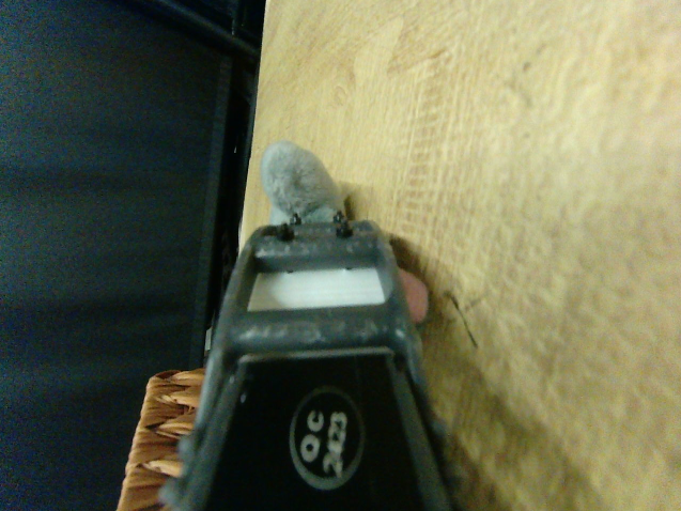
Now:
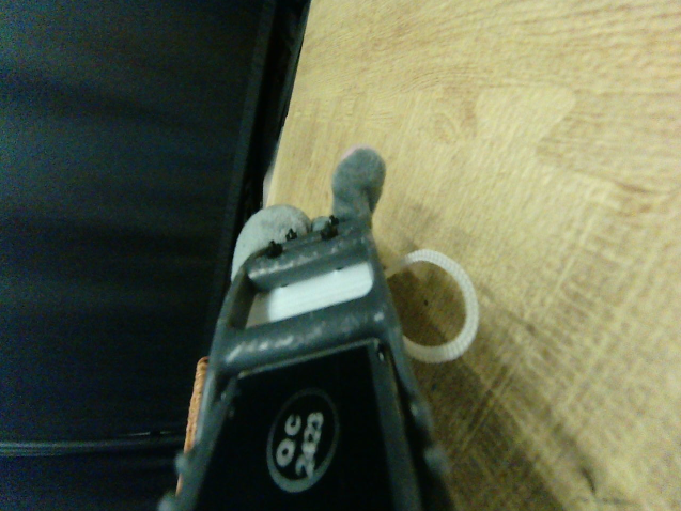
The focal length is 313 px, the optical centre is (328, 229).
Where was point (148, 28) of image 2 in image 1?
[120, 97]
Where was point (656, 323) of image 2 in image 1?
[467, 137]
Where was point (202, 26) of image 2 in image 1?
[170, 92]
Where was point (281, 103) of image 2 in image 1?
[247, 151]
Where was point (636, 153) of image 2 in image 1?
[437, 29]
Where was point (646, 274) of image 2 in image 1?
[454, 106]
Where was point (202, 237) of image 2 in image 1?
[177, 287]
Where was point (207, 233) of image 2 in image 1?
[182, 282]
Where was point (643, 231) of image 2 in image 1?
[449, 76]
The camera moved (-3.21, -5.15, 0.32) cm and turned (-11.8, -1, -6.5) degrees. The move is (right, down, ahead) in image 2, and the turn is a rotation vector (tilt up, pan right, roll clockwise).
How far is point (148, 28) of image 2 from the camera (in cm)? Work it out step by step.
In image 1: (120, 97)
Lens distortion: small
With the camera's turn undone = (120, 97) rotated by (11.8, 1, 6.5) degrees = (124, -12)
Shift in y = -12 - 28 = -40 px
Pixels from centre = -12 - 229 = -241 px
Depth = (focal length * move down - pixels from centre * move ahead) / shift = (313 * (-5.15) - (-241) * 0.32) / (-40) = (-1611.95 - (-77.12)) / (-40) = -1534.83 / (-40) = 38.4 cm
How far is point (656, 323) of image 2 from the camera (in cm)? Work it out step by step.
In image 1: (467, 137)
Lens distortion: too large to triangulate
Depth by eye: about 6.4 cm
